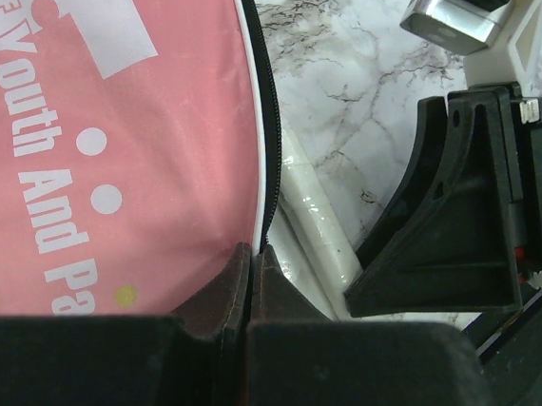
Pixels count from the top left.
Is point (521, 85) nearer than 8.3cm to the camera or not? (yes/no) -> No
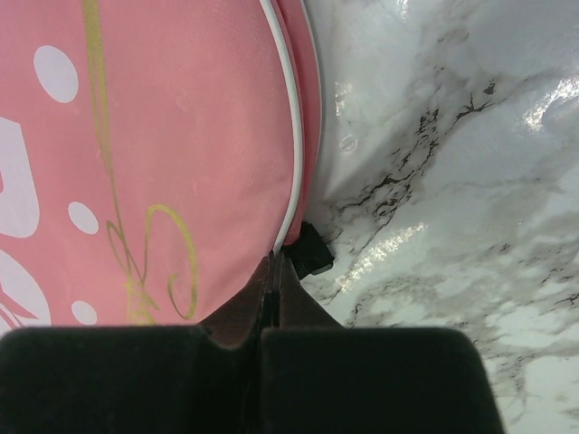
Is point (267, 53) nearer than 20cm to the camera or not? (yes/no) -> Yes
